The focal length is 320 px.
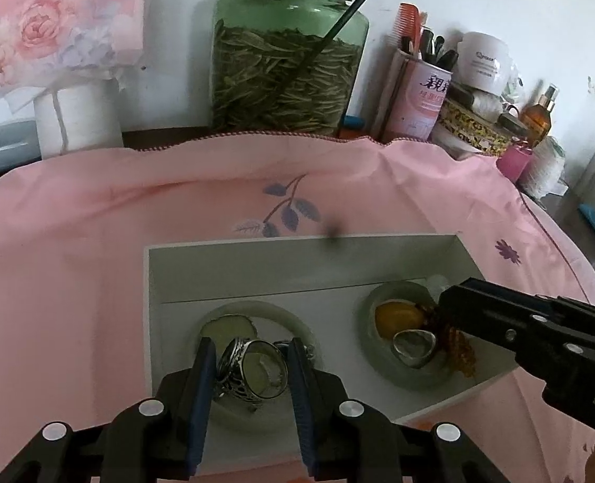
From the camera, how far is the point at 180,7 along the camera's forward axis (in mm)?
217

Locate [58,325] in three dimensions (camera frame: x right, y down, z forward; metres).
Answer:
(-0.125, 0.043, 0.132)

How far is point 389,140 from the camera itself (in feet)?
1.104

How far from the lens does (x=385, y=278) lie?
0.200 meters

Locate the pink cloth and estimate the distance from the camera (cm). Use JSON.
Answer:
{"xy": [14, 303], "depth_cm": 13.0}

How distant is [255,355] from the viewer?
13.0 cm

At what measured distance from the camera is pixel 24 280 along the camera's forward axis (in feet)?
0.464

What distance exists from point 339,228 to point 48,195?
0.688ft

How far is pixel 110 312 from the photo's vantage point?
0.480ft

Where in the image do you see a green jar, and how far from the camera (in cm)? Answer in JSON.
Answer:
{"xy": [288, 61], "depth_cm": 20.6}

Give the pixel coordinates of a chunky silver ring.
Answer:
(251,367)

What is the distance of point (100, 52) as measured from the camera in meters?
0.142

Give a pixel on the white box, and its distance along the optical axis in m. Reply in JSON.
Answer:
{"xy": [304, 261], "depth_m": 0.169}

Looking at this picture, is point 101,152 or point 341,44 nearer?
point 101,152

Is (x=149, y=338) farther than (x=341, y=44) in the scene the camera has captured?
No

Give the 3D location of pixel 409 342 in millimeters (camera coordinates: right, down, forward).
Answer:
(62, 54, 164)

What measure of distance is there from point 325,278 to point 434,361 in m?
0.080

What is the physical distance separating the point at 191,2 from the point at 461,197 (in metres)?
0.327

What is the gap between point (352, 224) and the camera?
0.246m

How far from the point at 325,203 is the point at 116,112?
183 millimetres

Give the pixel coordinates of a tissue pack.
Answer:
(57, 3)

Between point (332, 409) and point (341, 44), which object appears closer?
point (332, 409)
